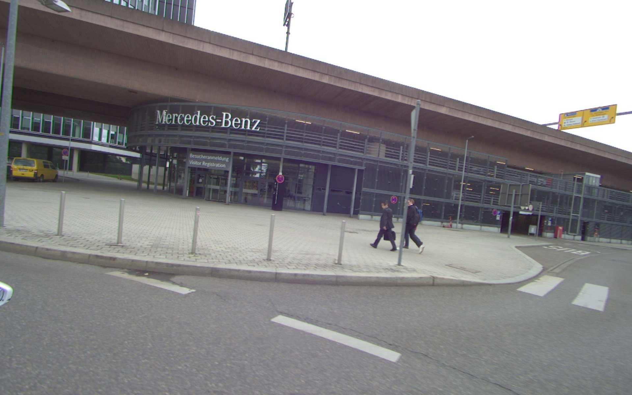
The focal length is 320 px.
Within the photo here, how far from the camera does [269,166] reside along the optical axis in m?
29.7

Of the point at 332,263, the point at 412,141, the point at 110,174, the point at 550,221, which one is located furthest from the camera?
the point at 110,174

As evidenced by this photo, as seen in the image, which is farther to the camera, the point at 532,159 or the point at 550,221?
the point at 532,159

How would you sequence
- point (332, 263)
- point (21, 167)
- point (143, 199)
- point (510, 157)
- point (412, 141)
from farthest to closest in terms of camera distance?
point (510, 157)
point (21, 167)
point (143, 199)
point (412, 141)
point (332, 263)

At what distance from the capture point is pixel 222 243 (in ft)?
27.6

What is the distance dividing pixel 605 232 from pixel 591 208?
4421mm

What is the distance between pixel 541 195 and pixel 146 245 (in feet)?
159

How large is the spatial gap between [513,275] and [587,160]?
153 feet

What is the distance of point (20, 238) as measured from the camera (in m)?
6.24

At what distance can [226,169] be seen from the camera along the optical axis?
83.4ft

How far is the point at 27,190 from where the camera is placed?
19.5 meters

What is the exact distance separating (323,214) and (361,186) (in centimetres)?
592

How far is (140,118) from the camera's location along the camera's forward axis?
28.0 metres

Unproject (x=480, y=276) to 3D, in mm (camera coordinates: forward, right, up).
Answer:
(8446, 4229, -1765)

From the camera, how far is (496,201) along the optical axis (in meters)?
32.2

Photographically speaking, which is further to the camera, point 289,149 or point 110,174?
point 110,174

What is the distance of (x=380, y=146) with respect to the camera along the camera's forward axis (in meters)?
26.7

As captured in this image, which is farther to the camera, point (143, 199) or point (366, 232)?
point (143, 199)

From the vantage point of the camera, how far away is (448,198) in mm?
30516

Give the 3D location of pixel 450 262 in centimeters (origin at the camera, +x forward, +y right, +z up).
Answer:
(999, 409, -167)

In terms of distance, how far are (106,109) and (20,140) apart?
37.2 metres

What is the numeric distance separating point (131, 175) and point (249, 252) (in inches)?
2445

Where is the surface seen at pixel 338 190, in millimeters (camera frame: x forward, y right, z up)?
(29955, 1957, 1426)
